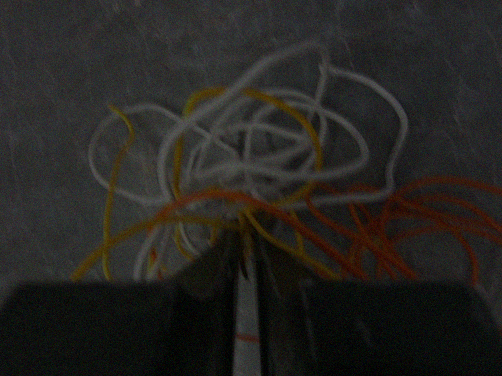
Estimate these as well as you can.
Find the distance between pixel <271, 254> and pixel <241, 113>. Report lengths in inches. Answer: ~3 inches
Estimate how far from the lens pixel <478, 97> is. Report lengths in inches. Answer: ~4 inches
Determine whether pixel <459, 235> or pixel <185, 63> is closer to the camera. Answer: Pixel <459, 235>
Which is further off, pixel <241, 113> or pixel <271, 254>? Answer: Pixel <241, 113>
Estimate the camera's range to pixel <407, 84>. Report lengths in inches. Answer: ~5 inches
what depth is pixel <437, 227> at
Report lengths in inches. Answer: ~5 inches
